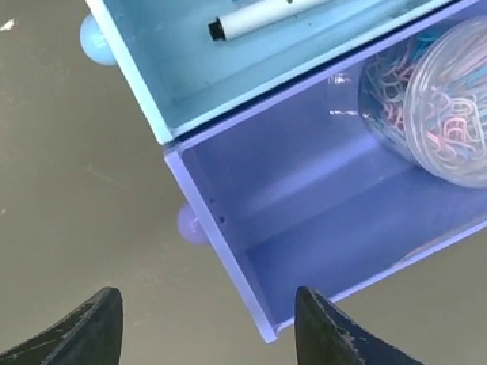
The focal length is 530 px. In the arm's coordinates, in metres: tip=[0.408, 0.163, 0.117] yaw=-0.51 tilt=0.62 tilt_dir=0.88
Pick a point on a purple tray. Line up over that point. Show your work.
Purple tray: pixel (297, 197)
Where the gripper would land: (190, 242)
Error right in the image ≈ 0.052 m
Error up in the image ≈ 0.010 m
Image right, in the arm's axes = (cos(yaw), sin(yaw)) = (cos(-0.51), sin(-0.51)) = (0.873, -0.488)
Image up, in the arm's axes = (-sin(yaw), cos(yaw)) = (0.488, 0.873)
Move = error right × image right + error up × image up = 0.052 × (0.873, -0.488) + 0.010 × (0.488, 0.873) = (0.050, -0.017) m
Target = tip + move = (0.408, 0.163) + (0.050, -0.017) = (0.458, 0.146) m
Distance to move = √(0.050² + (-0.017)²) = 0.053 m
Lined up already (within 0.02 m)? 0.053 ≥ 0.02, so no
